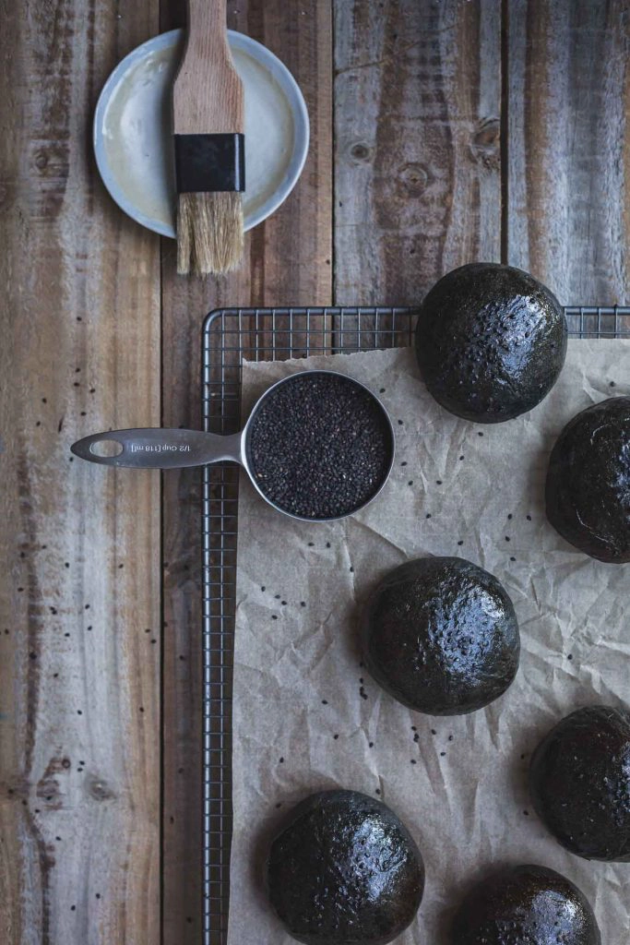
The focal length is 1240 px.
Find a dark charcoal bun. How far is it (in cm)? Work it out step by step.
Pixel: (489, 342)
Opposite edges: (489, 263), (489, 422)
Size in the image = 422 - 263 = 159 px
Real size ≈ 8.0 cm
Depth = focal length * real size / size in the image = 1240 * 8.0 / 159 = 62.4 cm
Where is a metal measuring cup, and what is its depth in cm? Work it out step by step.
Pixel: (215, 444)
Opposite edges: (74, 449), (391, 438)
Size in the image = sqrt((391 - 74)^2 + (449 - 438)^2) = 317 px
Real size ≈ 16.5 cm
Depth = focal length * real size / size in the image = 1240 * 16.5 / 317 = 64.5 cm
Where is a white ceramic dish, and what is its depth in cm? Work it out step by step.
Pixel: (152, 139)
Opposite edges: (93, 137), (307, 124)
Size in the image = sqrt((307 - 93)^2 + (137 - 124)^2) = 214 px
Real size ≈ 11.6 cm
Depth = focal length * real size / size in the image = 1240 * 11.6 / 214 = 67.2 cm
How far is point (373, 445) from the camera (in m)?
0.648
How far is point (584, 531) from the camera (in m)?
0.636
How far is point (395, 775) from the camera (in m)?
0.658
